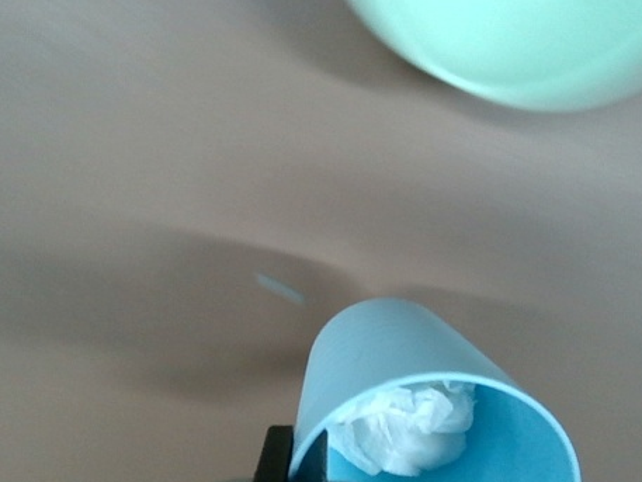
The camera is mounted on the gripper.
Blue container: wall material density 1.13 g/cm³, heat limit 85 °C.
For my depth test, please say which of pixel [128, 363] and the point located at [495, 471] is the farther object. Farther: pixel [128, 363]
closer to camera: pixel [70, 474] or pixel [505, 27]? Pixel [505, 27] is nearer.
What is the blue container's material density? The blue container's material density is 1.13 g/cm³.
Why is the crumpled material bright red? It isn't red; it's white.
What's the depth of pixel [498, 47] in this frame? Roughly is fine. Its depth is about 21 cm.
Pixel [151, 249] — depth? Roughly is fine. Somewhere near 24 cm.
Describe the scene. A light blue cup-like container lies tipped on a plain greyish-beige surface, with crumpled white material inside it. Part of a pale mint green rounded object shows at the top right, and a dark piece, likely the gripper, touches the blue container's rim. Soft shadows fall across the surface.
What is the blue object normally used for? Holding drinks or small items.
